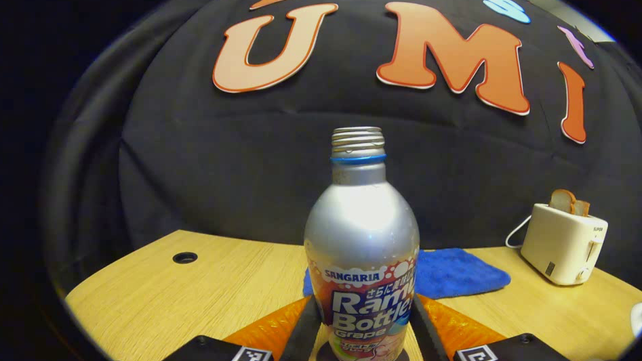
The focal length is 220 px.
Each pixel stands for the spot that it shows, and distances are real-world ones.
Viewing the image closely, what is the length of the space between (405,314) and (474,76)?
1.593ft

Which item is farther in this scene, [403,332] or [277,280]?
[277,280]

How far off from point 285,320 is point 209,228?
45.5 centimetres

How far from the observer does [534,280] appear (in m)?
0.219

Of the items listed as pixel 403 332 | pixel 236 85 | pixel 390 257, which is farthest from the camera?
pixel 236 85

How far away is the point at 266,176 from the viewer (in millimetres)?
425

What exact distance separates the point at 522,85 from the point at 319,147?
506mm

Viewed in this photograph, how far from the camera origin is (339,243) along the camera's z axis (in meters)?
0.084

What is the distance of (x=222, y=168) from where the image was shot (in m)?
0.437

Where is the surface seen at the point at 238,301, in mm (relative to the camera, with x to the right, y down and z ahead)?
(-124, 180, 241)

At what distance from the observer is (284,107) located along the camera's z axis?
15.71 inches

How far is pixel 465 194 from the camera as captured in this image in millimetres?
374

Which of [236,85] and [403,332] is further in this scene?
[236,85]

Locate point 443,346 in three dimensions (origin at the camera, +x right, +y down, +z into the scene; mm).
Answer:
(49, 81, 55)

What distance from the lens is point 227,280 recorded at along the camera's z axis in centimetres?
29.2

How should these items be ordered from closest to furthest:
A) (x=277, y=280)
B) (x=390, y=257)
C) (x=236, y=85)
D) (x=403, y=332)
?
(x=390, y=257) < (x=403, y=332) < (x=277, y=280) < (x=236, y=85)

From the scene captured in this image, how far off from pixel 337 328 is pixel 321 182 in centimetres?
32.6

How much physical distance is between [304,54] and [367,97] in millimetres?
179

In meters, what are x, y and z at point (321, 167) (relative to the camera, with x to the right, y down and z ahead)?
(0.001, -0.027, 0.404)

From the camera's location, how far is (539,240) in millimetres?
275

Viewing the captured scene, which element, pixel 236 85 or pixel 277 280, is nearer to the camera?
pixel 277 280

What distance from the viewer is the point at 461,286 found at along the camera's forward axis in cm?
22.8

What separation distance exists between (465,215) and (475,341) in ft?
1.356
